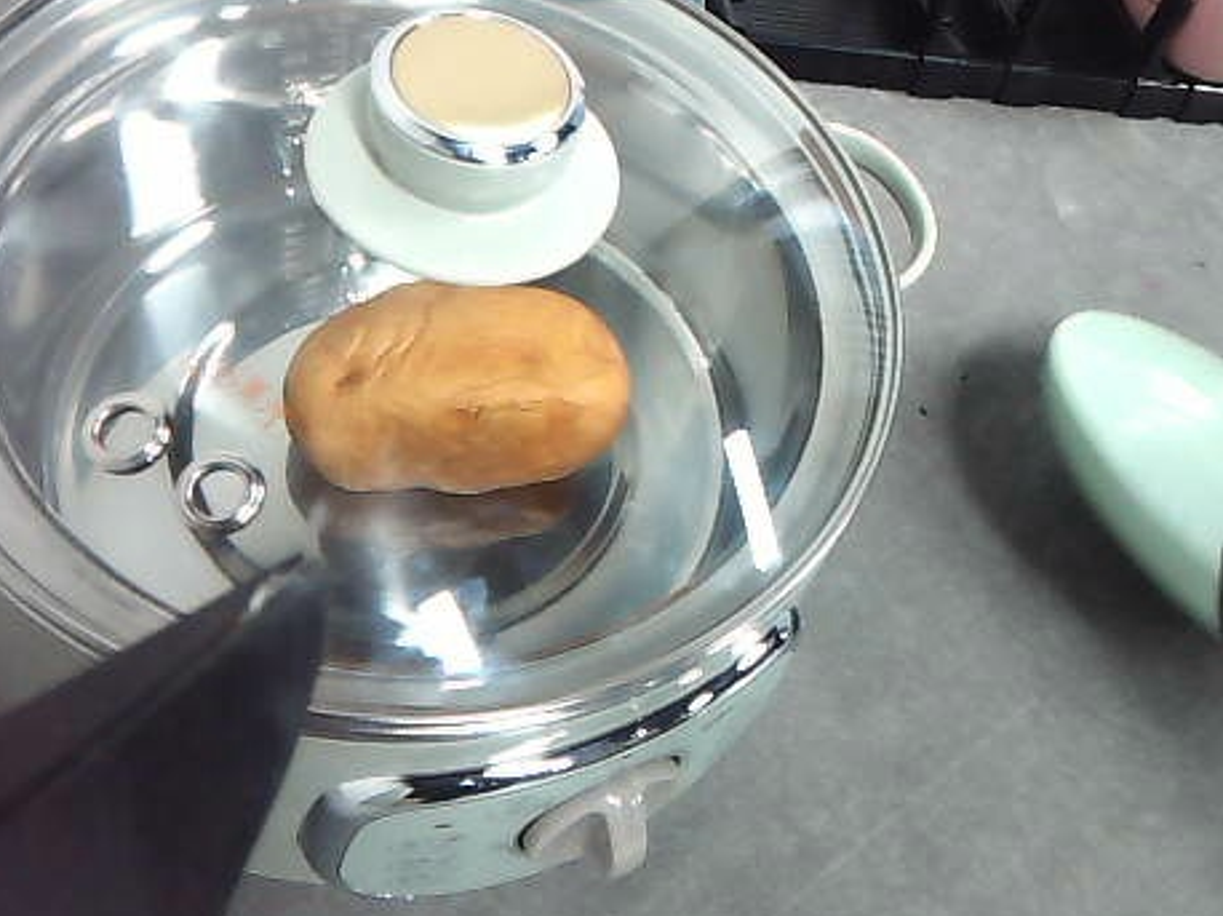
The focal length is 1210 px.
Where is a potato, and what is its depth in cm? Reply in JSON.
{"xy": [431, 385], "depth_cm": 32.7}
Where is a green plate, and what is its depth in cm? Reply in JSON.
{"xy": [1192, 458], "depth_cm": 49.6}
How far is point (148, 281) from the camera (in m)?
0.356
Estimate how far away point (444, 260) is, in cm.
26.6
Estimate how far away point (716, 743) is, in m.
0.307
